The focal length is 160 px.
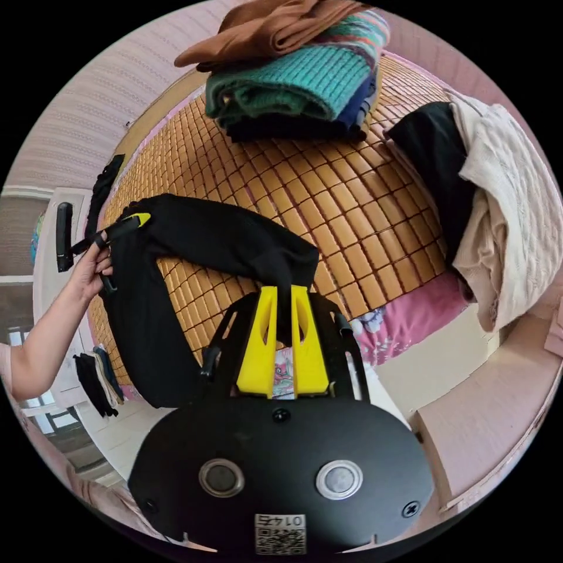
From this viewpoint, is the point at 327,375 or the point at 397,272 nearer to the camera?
the point at 327,375

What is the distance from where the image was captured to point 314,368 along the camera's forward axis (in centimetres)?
6.4

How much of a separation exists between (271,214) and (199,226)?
133 mm

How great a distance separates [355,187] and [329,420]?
0.850 ft

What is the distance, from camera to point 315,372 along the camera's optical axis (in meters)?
0.06

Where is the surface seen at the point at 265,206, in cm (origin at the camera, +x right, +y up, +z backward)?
(-2.4, 12.5, -24.0)

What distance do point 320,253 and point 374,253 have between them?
0.07 m

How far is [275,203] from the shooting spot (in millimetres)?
235

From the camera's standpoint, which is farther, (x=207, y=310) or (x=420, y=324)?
(x=207, y=310)

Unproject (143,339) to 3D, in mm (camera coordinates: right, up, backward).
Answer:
(-402, -153, -364)

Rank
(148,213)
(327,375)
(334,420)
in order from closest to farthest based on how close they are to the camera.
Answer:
(334,420)
(327,375)
(148,213)

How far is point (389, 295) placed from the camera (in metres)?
0.19

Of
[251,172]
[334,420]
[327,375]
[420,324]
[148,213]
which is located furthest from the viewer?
[148,213]

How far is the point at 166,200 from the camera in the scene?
11.62 inches

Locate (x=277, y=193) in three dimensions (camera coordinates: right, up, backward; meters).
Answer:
(-0.007, 0.145, -0.234)

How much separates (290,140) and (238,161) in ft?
0.34

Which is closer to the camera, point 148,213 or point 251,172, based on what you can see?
point 251,172

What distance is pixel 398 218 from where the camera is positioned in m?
0.18

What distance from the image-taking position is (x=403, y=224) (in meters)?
0.18

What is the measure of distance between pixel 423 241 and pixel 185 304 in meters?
0.42

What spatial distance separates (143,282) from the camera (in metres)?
0.34

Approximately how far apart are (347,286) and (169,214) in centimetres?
37.2

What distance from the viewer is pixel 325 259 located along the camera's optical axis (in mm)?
217
